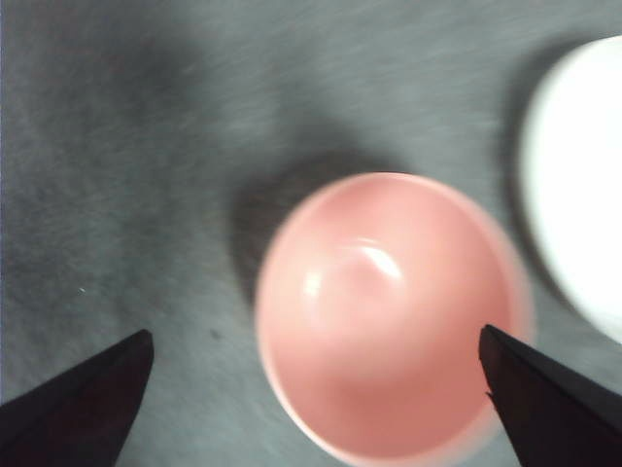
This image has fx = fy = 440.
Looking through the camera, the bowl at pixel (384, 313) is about 239 millimeters away.
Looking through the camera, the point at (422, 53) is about 269 millimeters away.
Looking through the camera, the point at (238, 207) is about 232 millimeters away.
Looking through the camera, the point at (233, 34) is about 241 millimeters away.
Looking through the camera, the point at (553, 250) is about 261 millimeters away.
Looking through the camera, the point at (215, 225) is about 228 millimeters away.
